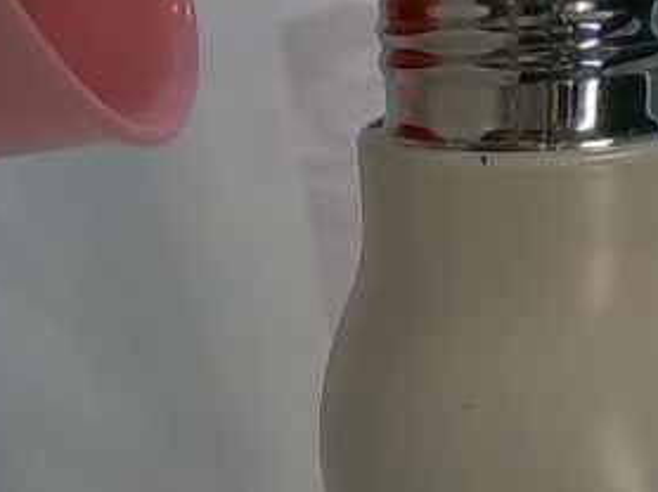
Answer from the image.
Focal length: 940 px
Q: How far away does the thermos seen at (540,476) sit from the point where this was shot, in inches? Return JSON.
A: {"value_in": 4.3}
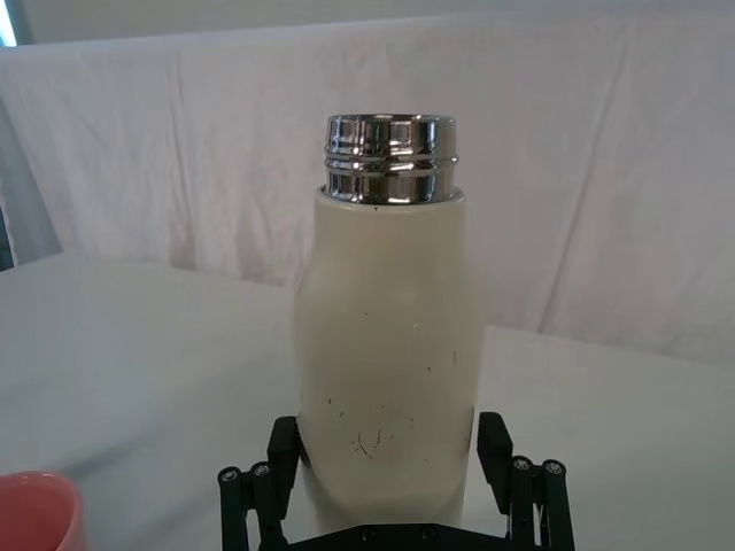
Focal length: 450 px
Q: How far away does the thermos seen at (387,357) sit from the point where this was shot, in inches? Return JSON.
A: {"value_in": 5.4}
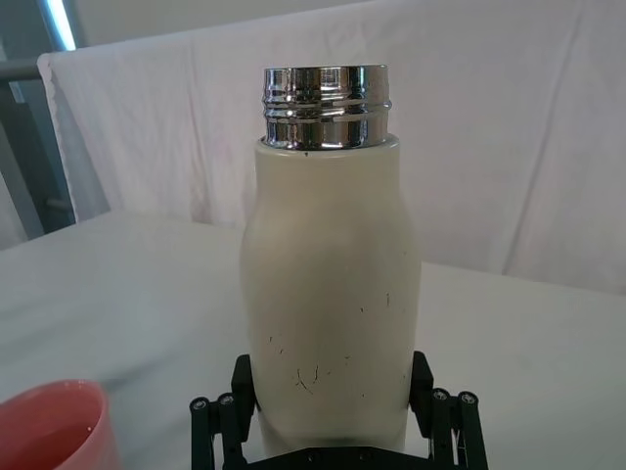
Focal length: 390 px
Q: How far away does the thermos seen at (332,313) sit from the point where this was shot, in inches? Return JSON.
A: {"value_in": 4.7}
